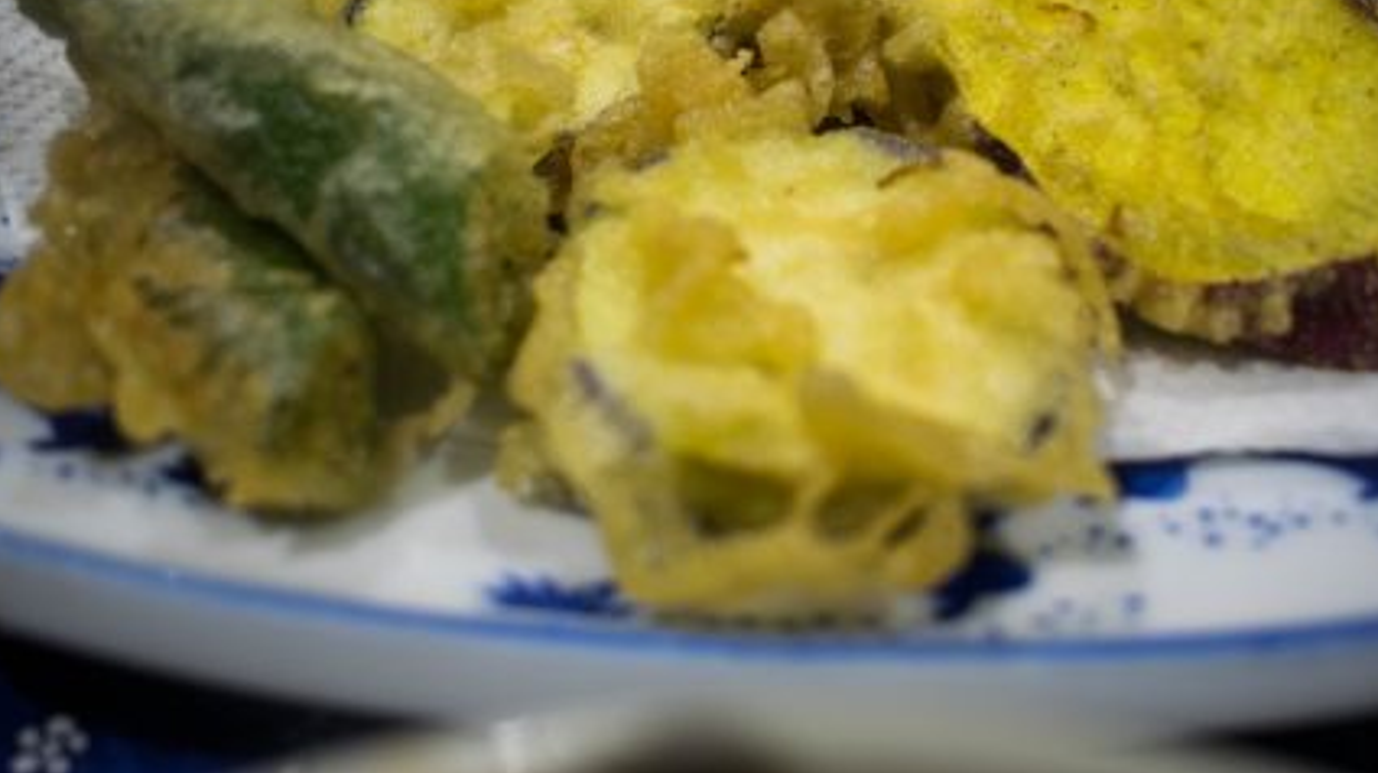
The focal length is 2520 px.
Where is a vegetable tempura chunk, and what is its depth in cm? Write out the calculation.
Location: (810, 365)
Opposite edges: (531, 410), (1109, 319)
Size in the image = sqrt((1109 - 531)^2 + (410 - 319)^2) = 585 px
True size ≈ 5.4 cm
Depth = focal length * true size / size in the image = 2520 * 5.4 / 585 = 23.3 cm
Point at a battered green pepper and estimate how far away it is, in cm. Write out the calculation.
Location: (193, 329)
Opposite edges: (34, 206), (385, 482)
Size in the image = sqrt((385 - 34)^2 + (482 - 206)^2) = 447 px
True size ≈ 4.3 cm
Depth = focal length * true size / size in the image = 2520 * 4.3 / 447 = 24.2 cm
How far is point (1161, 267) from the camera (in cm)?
25.8
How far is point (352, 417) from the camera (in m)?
0.240
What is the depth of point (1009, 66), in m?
0.278
